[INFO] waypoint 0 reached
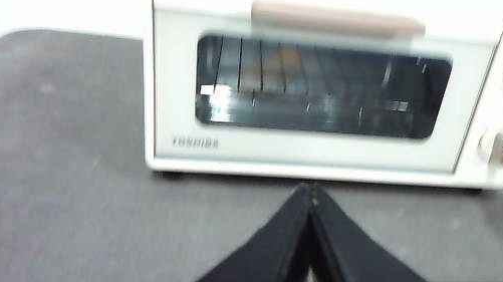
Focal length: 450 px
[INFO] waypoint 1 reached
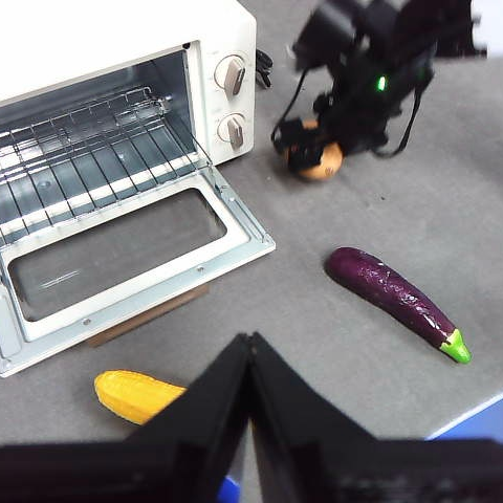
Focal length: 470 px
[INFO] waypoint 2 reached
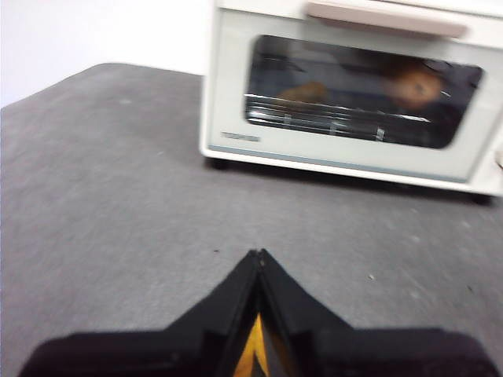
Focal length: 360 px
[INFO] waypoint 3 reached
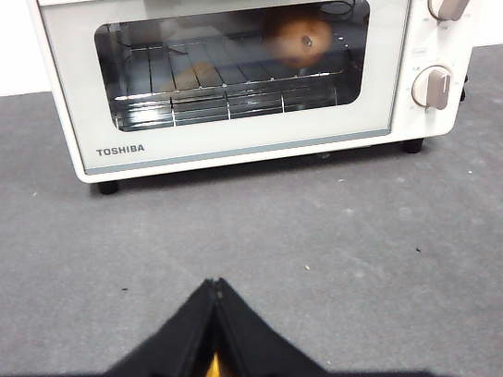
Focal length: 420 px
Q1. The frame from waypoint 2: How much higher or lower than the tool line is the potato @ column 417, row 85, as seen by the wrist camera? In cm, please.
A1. Up 4.3 cm

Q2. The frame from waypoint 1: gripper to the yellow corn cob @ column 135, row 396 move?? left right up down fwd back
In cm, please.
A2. Left 10.1 cm; down 19.8 cm; forward 24.7 cm

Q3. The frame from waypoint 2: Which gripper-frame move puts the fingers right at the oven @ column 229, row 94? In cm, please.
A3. Left 3.0 cm; up 3.4 cm; forward 26.5 cm

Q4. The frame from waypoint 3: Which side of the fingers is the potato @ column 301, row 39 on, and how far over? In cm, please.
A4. Right 7.1 cm

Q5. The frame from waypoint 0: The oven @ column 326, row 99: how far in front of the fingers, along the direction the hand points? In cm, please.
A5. 28.2 cm

